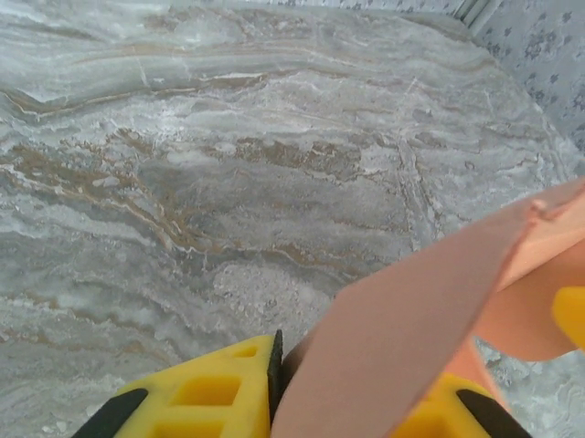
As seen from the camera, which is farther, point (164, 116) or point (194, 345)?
point (164, 116)

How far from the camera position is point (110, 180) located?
247mm

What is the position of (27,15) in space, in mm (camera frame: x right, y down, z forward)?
(-226, -172, 298)

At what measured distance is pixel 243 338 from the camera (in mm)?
223

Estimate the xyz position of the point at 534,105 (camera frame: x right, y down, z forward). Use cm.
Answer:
(35.0, -16.9, 52.4)

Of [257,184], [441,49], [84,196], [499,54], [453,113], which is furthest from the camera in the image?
[499,54]

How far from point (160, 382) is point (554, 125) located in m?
0.62

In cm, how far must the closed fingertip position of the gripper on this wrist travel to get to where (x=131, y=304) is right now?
15.6

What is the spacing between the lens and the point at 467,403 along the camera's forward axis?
5.8 cm

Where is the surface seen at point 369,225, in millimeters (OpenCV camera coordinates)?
(61, 5, 303)

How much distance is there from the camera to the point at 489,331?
0.524ft

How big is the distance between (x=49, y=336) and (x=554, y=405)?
349mm

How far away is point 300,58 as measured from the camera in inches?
15.44

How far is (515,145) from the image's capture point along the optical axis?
448 millimetres

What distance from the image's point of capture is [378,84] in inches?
16.40

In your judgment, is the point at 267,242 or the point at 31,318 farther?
the point at 267,242

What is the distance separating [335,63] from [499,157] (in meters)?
0.22

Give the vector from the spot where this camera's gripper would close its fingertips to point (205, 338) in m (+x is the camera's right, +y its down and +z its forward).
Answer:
(-0.057, 0.037, 0.123)

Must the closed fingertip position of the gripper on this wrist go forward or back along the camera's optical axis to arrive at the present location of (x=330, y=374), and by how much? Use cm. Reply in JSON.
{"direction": "back", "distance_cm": 3.1}

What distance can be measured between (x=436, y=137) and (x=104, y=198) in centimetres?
33.7

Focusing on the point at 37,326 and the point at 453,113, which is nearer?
the point at 37,326

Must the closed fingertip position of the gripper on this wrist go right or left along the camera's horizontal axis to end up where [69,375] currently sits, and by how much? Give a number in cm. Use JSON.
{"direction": "left", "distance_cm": 12.0}

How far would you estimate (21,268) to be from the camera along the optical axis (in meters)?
0.20

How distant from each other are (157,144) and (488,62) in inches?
20.53

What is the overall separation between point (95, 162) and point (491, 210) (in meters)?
0.36

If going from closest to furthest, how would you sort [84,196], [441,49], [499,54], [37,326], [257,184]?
[37,326], [84,196], [257,184], [441,49], [499,54]

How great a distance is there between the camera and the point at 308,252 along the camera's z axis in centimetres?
27.0
